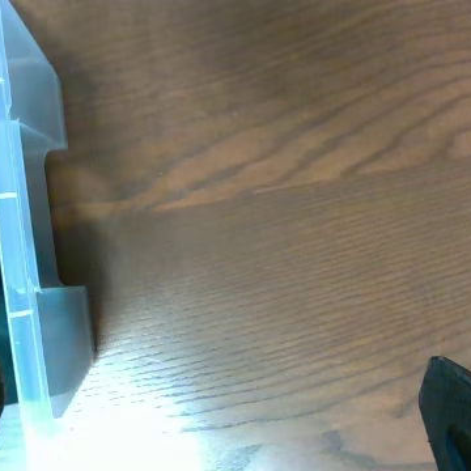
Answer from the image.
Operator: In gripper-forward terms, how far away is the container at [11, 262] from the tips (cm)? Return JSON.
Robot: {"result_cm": 8.9}
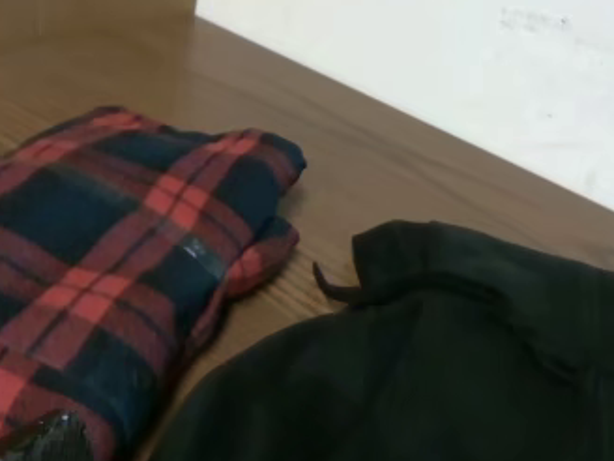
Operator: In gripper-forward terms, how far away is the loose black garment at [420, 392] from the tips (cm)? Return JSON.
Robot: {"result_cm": 13.3}
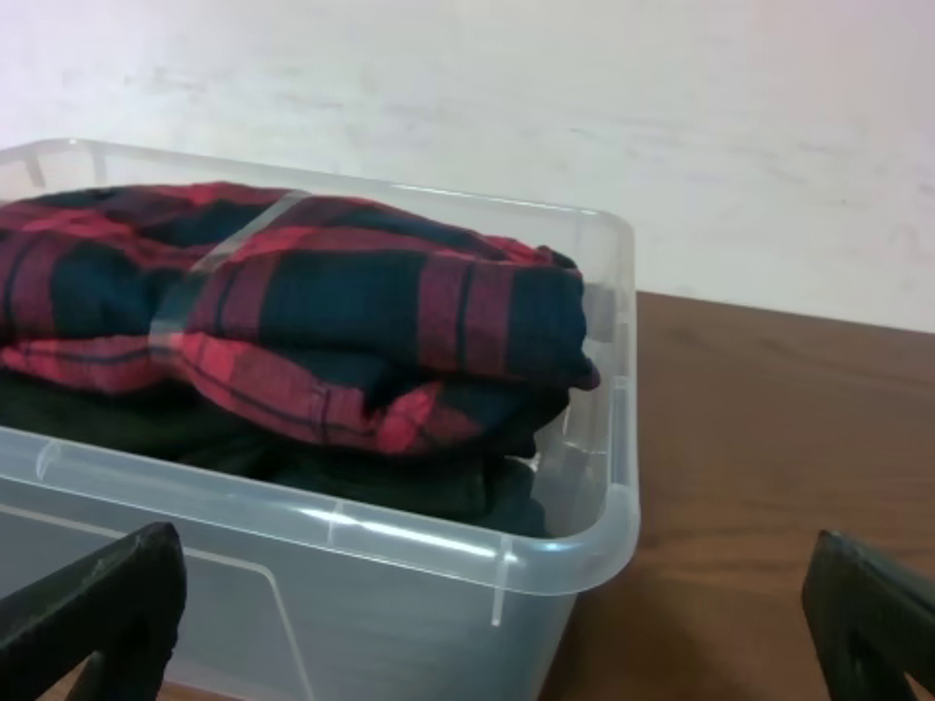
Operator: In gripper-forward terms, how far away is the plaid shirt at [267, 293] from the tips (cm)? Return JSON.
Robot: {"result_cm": 12.7}
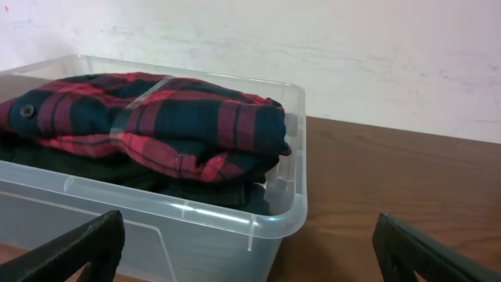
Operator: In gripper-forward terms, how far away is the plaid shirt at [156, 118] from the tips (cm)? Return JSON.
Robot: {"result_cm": 12.5}
